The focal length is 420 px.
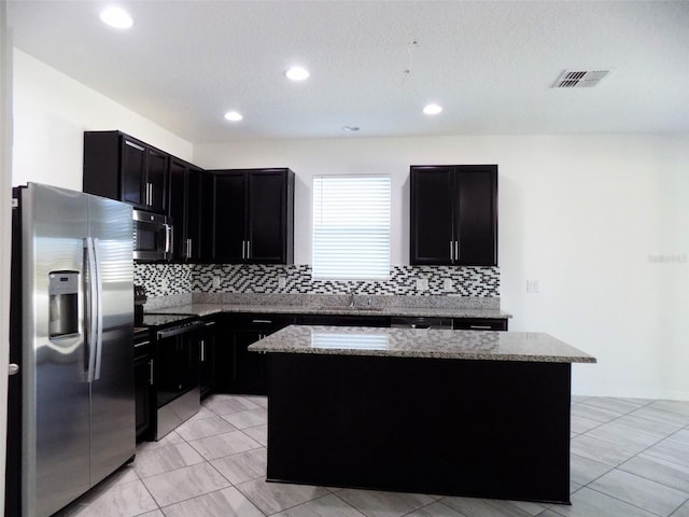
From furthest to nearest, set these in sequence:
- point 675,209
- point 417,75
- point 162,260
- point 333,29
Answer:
1. point 675,209
2. point 162,260
3. point 417,75
4. point 333,29

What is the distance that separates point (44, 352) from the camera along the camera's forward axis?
218 centimetres

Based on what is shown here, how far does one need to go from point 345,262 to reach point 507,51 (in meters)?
2.78

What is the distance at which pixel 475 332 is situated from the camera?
2908mm

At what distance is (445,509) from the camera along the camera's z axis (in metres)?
2.38

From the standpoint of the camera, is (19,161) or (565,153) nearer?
(19,161)

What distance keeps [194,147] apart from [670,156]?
5.35 meters

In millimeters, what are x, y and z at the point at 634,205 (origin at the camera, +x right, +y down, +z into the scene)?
(3124, -574, 4559)

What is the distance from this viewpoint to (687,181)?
14.7 feet

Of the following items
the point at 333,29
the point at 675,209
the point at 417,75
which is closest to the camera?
the point at 333,29

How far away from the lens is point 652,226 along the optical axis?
4539mm

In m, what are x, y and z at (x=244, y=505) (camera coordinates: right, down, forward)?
(-0.57, 1.42, 2.44)

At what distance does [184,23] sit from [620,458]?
4135 mm

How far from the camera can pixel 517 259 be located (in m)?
4.68

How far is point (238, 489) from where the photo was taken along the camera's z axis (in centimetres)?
262

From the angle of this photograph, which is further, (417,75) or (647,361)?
(647,361)

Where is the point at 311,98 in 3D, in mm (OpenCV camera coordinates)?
(-280, -1366, 3617)

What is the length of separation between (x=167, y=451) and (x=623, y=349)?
4.57 metres

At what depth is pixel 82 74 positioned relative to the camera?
10.4 feet

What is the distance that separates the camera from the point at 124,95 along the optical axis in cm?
355

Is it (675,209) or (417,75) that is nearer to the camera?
(417,75)

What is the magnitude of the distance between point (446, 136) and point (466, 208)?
3.05 ft

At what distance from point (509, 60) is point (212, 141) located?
3442 mm
